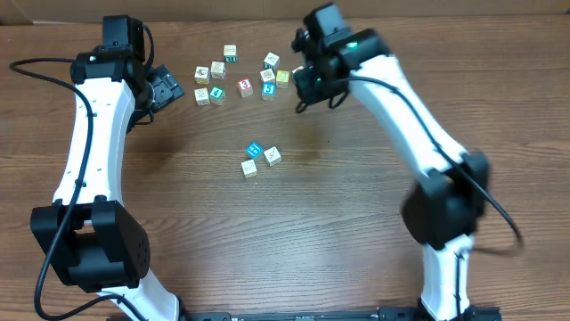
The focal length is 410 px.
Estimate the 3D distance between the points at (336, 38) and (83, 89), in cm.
37.1
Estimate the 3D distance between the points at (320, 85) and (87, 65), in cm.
37.0
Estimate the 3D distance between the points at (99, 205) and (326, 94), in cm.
44.9
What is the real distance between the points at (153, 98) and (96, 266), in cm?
32.7
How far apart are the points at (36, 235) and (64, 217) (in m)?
0.04
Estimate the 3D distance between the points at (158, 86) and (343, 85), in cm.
33.3
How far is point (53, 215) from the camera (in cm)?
43.0
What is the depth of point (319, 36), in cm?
65.7
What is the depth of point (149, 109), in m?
0.71
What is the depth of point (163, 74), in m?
0.75
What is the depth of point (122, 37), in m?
0.60
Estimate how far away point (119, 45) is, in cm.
60.0
